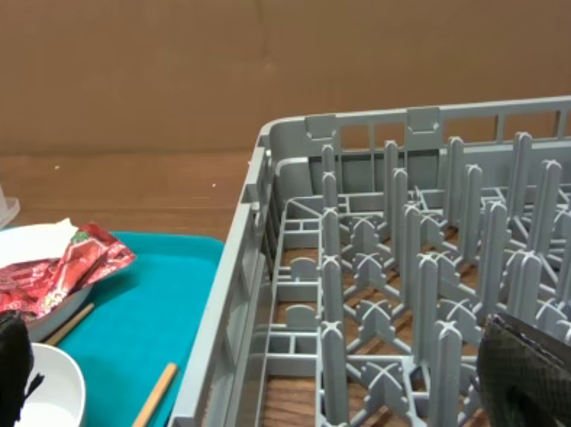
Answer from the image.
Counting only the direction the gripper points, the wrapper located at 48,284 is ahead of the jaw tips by 21.8 centimetres.
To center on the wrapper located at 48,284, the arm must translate left.
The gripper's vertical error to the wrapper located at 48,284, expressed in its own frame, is 16.4 centimetres down.
